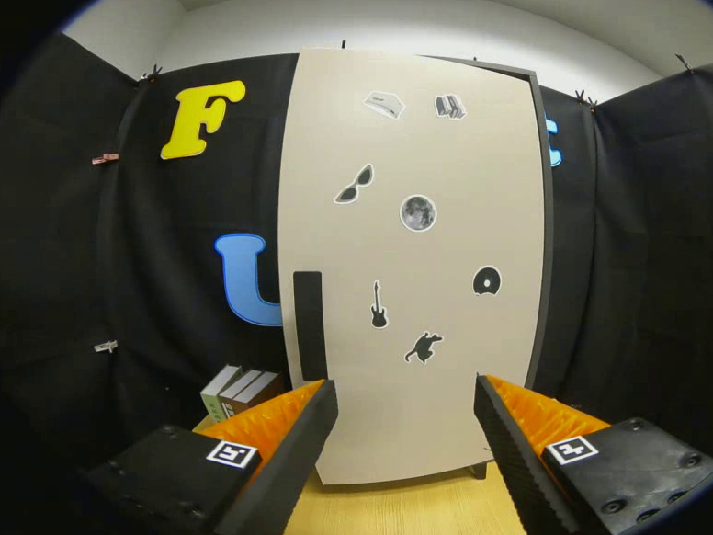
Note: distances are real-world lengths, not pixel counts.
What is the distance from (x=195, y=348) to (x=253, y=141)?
70.4 centimetres

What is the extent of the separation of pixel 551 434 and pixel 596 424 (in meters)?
0.019

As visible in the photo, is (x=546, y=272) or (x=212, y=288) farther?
(x=212, y=288)

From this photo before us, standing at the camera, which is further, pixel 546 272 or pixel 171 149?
pixel 171 149

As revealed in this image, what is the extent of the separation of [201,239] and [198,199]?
13.0 centimetres

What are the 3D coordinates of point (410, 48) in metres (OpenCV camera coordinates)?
(0.150, -0.900, 0.792)

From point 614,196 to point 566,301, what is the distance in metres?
0.522

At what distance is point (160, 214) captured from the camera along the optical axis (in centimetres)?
75.1

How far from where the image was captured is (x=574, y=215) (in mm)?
879

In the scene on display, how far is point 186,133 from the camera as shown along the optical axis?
717 mm

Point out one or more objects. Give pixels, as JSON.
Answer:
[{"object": "cabinet door", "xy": [412, 355]}, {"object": "matt dark handle", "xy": [310, 326]}, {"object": "table", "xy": [398, 524]}, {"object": "booth wall", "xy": [683, 262]}]

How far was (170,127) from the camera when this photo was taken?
0.710 m

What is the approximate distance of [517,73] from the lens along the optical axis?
0.309 meters

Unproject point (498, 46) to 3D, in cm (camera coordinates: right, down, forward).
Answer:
(51.9, -102.4, 78.5)

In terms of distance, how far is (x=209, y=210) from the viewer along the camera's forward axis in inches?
29.87

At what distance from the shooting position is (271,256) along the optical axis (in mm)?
806

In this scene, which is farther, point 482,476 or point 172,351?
point 172,351

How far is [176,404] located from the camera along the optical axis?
80.8cm
